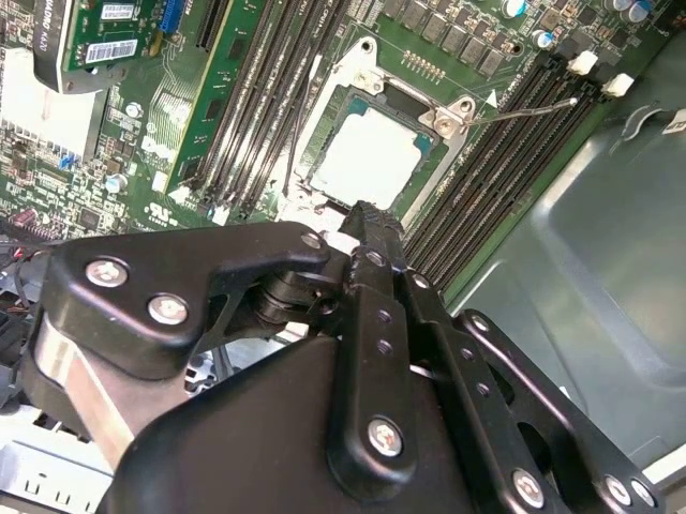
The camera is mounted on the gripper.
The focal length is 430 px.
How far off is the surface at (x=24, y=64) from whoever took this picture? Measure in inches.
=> about 8.1 inches
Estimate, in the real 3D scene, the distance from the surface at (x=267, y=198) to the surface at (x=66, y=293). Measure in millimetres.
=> about 182 millimetres
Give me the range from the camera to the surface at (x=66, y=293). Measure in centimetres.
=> about 6.3 centimetres
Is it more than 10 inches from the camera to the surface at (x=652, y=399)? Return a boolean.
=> false
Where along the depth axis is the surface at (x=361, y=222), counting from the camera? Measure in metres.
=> about 0.149 metres
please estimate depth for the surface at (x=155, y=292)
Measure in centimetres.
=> about 7.1 centimetres
